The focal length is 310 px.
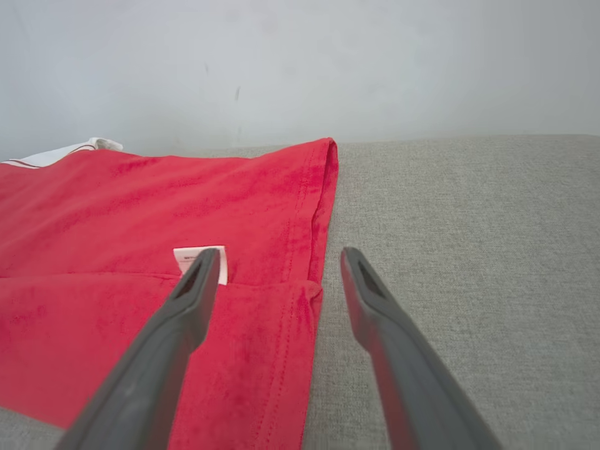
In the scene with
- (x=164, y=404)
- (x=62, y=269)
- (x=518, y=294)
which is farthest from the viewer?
(x=62, y=269)

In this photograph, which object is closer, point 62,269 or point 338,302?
point 338,302

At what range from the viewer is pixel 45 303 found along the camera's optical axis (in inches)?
6.67

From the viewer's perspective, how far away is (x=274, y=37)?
1.171 ft

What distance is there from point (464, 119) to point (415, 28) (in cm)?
13.7

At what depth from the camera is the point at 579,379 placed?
0.445ft

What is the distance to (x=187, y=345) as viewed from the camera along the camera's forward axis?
3.02 inches

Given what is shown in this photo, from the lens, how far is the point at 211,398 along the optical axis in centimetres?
13.6

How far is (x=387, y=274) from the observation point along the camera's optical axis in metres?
0.18

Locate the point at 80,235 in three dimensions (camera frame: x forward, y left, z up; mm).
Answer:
(221, 164, -8)

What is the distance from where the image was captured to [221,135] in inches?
18.02

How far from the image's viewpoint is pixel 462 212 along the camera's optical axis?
21.3 cm

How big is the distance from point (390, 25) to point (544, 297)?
12.40 inches

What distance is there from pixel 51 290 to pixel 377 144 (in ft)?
0.90

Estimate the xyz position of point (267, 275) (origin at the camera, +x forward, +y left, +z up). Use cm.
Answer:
(18.2, 2.0, -3.0)

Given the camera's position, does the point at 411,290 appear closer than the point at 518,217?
Yes

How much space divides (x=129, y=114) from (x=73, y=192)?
23.1 centimetres
